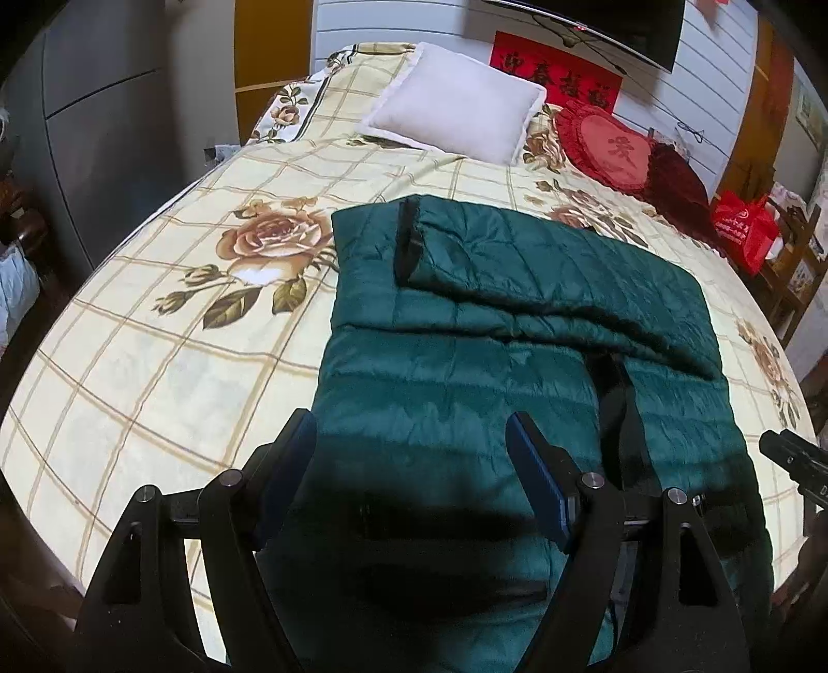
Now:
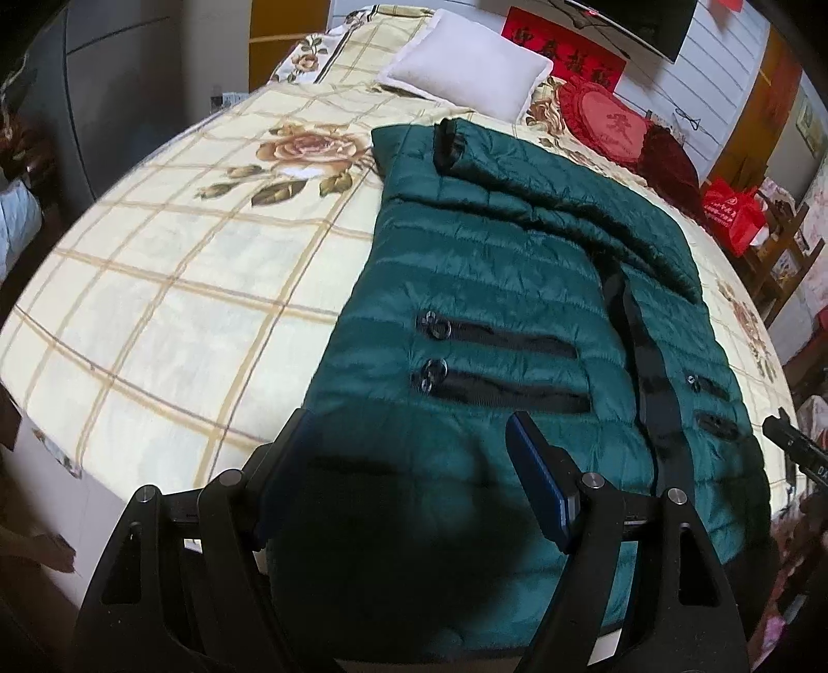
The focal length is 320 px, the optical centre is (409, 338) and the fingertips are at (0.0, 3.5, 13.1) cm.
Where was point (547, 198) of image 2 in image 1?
[532, 305]
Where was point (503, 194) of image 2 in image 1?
[475, 306]
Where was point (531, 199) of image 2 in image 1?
[511, 308]
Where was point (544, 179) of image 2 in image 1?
[528, 278]
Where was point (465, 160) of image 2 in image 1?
[424, 270]
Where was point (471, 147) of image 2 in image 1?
[431, 250]
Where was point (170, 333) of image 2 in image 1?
[134, 482]
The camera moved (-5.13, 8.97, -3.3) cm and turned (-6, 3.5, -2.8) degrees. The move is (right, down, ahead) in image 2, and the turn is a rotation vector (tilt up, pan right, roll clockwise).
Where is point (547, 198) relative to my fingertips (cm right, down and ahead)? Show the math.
Match in image 1: (532, 305)
Lens distortion: too large to triangulate
Depth by eye ≈ 26.7 cm
Right of the camera ≈ 13.3 cm
Down from the camera ≈ -13.6 cm
From the fingertips = (right, down, depth) - fingertips = (13.3, -13.6, 26.7) - (0.0, 3.5, 13.1) = (13.3, -17.1, 13.6) cm
Would the fingertips close on that exact spot? no
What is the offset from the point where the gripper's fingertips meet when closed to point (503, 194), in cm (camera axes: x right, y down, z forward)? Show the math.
Match in image 1: (475, 306)
Lens distortion: too large to triangulate
Depth by eye ≈ 27.4 cm
Right of the camera ≈ 8.9 cm
Down from the camera ≈ -13.7 cm
From the fingertips = (right, down, depth) - fingertips = (8.9, -13.7, 27.4) - (0.0, 3.5, 13.1) = (8.9, -17.2, 14.3) cm
Would the fingertips close on that exact spot? no
